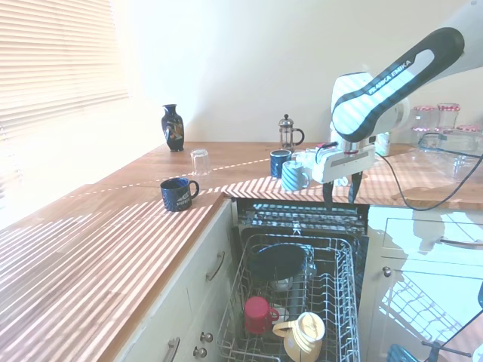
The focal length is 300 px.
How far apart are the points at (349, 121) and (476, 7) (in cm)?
24.2
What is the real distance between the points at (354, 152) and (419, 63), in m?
0.290
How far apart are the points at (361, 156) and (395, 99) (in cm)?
28.1
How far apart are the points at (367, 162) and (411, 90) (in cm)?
32.1
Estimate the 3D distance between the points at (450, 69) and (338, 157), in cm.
31.0
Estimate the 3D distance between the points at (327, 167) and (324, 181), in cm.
3.5
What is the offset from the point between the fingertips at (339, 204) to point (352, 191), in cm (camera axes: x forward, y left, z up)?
0.4, -3.5, 3.6
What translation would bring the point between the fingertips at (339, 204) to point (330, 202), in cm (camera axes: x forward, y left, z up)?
-4.3, 4.0, 0.9
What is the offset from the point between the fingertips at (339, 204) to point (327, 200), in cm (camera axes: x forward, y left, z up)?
-3.8, 4.5, 1.3
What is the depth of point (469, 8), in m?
0.448
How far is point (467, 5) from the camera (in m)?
0.453
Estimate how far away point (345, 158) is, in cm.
76.1
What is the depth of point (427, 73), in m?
0.480
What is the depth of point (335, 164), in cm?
75.0
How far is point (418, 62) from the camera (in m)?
0.485
